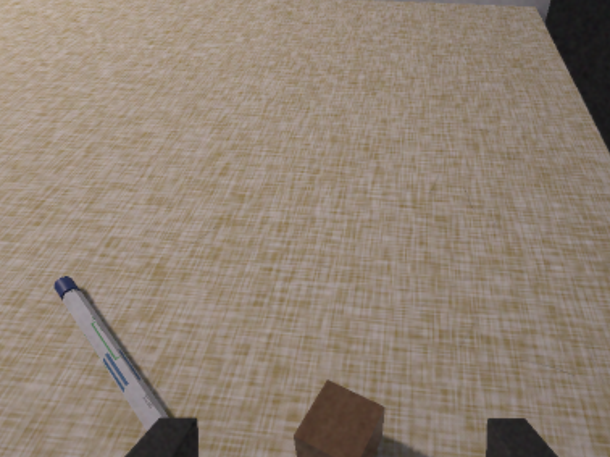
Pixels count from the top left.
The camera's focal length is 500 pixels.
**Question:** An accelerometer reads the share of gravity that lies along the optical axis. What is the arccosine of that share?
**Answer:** 48°

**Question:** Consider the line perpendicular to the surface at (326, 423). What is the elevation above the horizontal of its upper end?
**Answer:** 90°

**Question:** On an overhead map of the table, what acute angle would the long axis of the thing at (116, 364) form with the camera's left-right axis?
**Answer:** 50°

